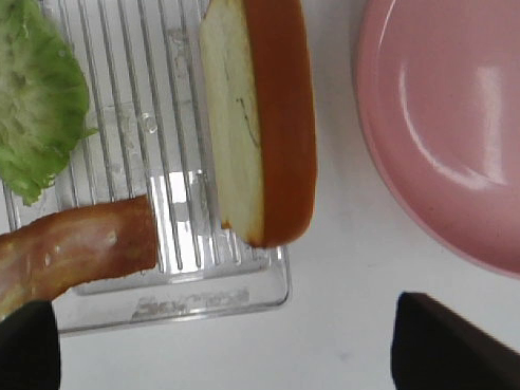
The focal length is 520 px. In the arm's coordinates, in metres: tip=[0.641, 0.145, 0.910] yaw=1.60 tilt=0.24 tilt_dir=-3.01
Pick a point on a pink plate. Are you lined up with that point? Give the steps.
Pink plate: at (460, 53)
Spot straight below the gripper: (224, 219)
Offset right in the image: about 0.125 m
Offset up in the image: about 0.090 m
Image right, in the arm's axes = (cos(yaw), sin(yaw)) = (cos(1.60), sin(1.60)) = (-0.029, 1.000)
Image up, in the arm's axes = (-sin(yaw), cos(yaw)) = (-1.000, -0.029)
Move = offset right * image right + offset up * image up = 0.125 * (-0.029, 1.000) + 0.090 * (-1.000, -0.029) = (-0.094, 0.122) m
Target = tip + move = (0.641, 0.145) + (-0.094, 0.122) = (0.547, 0.267) m
Distance to move = sqrt((-0.094)^2 + 0.122^2) = 0.154 m
Lined up (within 0.02 m)? 0.154 >= 0.02, so no
